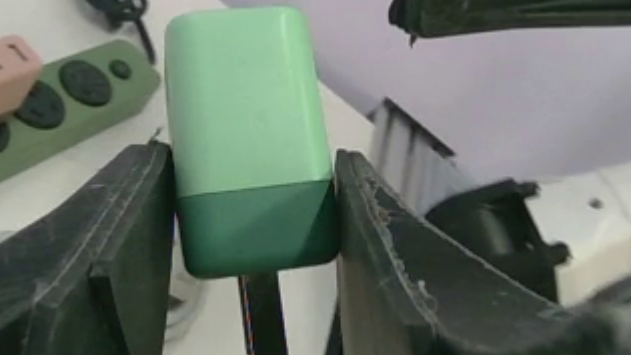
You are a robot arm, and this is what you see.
If a push sent the pink cube at 3,65 sliding toward the teal plug, which direction would it head from the camera's viewpoint, right or left?
right
If a tracker's offset is estimated x minus true x (rightward positive), and it put the estimate on the pink cube at 3,65 when the truth was the teal plug, is the offset positive or negative?
negative
First claim: the teal plug is closer to the camera than the pink cube at 3,65. Second claim: the pink cube at 3,65 is closer to the camera than the teal plug. Which should be accepted, the second claim or the first claim?
the first claim
